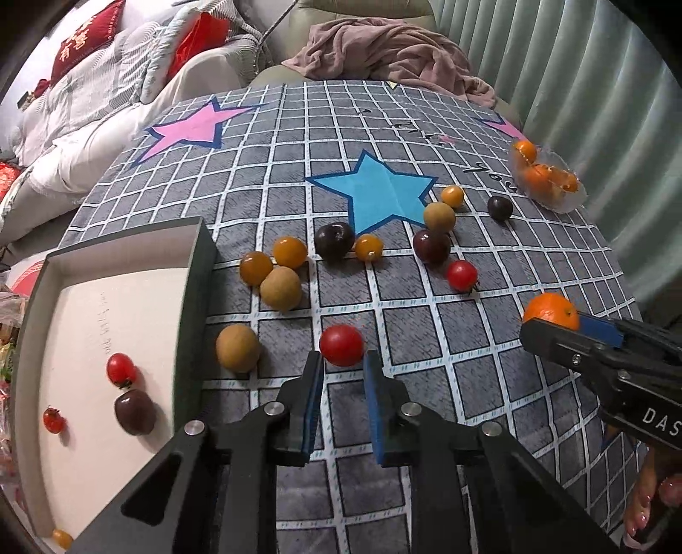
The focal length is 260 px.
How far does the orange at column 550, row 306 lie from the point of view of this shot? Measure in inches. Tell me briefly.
Around 4.4 in.
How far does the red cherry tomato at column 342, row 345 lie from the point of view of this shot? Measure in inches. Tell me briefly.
Around 5.1 in.
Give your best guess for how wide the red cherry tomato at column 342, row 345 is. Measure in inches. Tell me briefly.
0.9 in or so.
